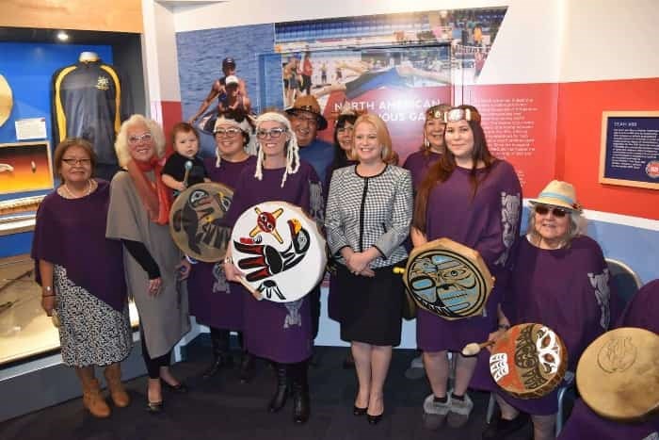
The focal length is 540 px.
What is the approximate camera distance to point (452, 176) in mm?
2689

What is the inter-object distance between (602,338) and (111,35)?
11.4 ft

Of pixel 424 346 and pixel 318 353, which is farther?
pixel 318 353

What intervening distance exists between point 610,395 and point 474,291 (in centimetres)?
73

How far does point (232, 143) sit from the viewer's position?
3.33m

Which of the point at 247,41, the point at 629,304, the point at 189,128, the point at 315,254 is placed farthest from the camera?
the point at 247,41

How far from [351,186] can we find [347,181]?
0.14 feet

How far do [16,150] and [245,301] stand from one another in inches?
77.4

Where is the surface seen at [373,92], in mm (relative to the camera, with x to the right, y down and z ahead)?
(316, -918, 3920)

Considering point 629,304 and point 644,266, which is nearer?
point 629,304

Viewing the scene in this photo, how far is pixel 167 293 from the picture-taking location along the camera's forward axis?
322 centimetres

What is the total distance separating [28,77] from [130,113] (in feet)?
2.22

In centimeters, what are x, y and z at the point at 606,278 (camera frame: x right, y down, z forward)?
(125, 26, 245)

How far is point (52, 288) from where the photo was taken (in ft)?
10.3

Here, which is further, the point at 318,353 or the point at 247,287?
the point at 318,353

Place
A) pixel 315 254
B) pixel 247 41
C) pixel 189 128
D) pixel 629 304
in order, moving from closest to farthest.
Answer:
pixel 629 304 < pixel 315 254 < pixel 189 128 < pixel 247 41

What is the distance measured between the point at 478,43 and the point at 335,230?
5.72ft

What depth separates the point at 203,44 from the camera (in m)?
4.11

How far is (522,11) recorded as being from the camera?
11.5 ft

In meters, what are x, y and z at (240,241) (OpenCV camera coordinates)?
(-0.46, 0.11, 2.81)

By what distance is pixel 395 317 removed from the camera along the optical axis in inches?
113

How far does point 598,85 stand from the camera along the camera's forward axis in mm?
3084

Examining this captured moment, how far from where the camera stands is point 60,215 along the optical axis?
3.04 m
